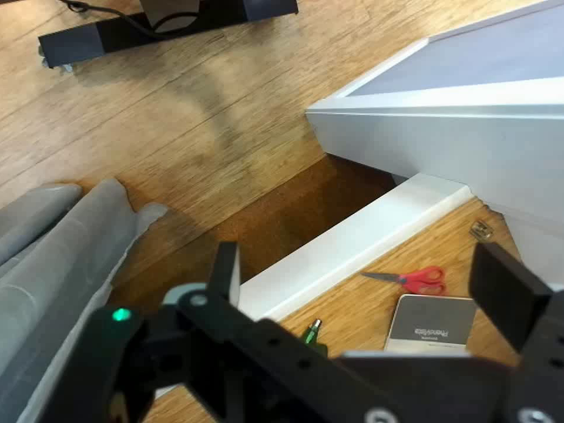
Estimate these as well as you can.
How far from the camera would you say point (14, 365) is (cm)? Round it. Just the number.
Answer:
49
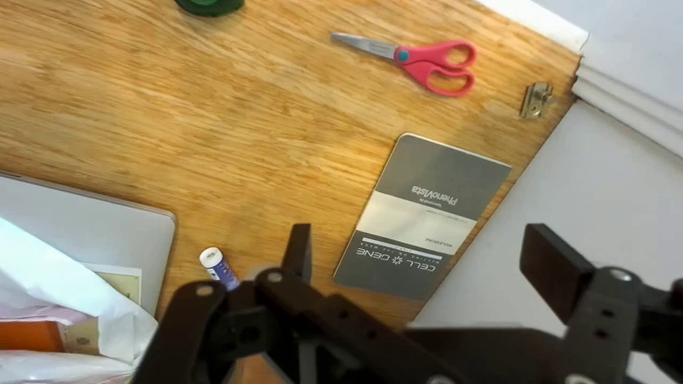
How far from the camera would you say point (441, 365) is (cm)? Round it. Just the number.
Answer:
7
